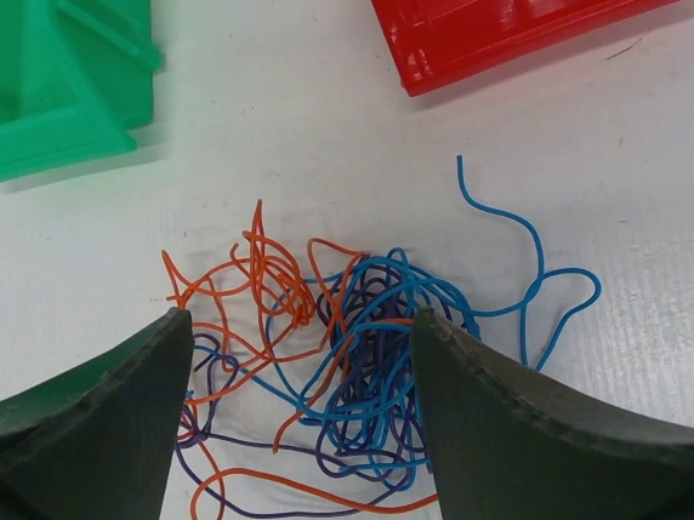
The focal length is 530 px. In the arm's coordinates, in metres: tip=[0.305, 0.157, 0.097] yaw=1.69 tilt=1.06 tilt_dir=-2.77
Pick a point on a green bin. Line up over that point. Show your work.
Green bin: pixel (15, 55)
Where the gripper would land: (372, 320)
Error right in the picture ≈ -0.226 m
Error up in the picture ≈ 0.163 m
Picture right, in the arm's axes = (cos(yaw), sin(yaw)) = (cos(1.69), sin(1.69)) = (-0.119, 0.993)
Picture up, in the arm's axes = (-sin(yaw), cos(yaw)) = (-0.993, -0.119)
Move = error right · picture right + error up · picture up = -0.226 · (-0.119, 0.993) + 0.163 · (-0.993, -0.119) = (-0.135, -0.244) m
Target = tip + move = (0.305, 0.157) + (-0.135, -0.244) = (0.170, -0.087) m
Length of the move = √((-0.135)² + (-0.244)²) = 0.279 m
Lined up already (within 0.02 m)? 0.279 ≥ 0.02, so no
